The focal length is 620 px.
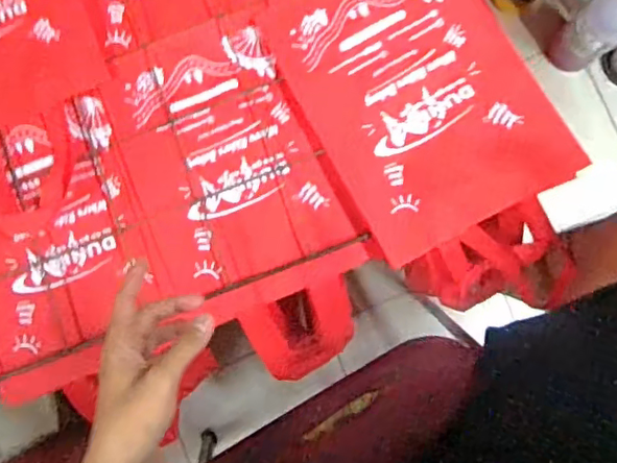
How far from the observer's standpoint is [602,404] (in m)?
0.60

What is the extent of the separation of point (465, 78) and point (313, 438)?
0.44m

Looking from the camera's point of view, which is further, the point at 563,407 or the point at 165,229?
the point at 165,229

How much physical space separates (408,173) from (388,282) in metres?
0.39

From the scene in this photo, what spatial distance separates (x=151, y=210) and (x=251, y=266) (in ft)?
0.47

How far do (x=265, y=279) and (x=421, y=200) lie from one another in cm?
20.8

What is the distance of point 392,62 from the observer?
73.3 cm

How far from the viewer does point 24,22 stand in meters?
0.77

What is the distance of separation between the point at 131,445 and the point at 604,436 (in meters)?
0.43

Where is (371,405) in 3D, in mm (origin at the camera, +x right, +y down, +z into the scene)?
(62, 173, 646)

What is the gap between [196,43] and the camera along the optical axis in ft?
2.54

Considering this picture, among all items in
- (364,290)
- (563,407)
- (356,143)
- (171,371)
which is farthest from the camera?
(364,290)

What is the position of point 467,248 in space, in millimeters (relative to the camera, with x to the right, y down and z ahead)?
(190, 18, 757)

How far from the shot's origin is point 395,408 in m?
0.64

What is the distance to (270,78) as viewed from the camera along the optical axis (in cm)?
76.5

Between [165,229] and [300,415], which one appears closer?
[300,415]

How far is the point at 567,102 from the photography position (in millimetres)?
1134

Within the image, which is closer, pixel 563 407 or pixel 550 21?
pixel 563 407

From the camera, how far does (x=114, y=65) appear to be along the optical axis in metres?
0.76

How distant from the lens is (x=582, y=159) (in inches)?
27.74

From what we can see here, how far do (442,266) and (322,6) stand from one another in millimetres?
353

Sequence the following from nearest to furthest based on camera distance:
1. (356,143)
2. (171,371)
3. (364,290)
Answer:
(171,371) < (356,143) < (364,290)

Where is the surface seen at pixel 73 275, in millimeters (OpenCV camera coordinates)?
(-296, 54, 771)
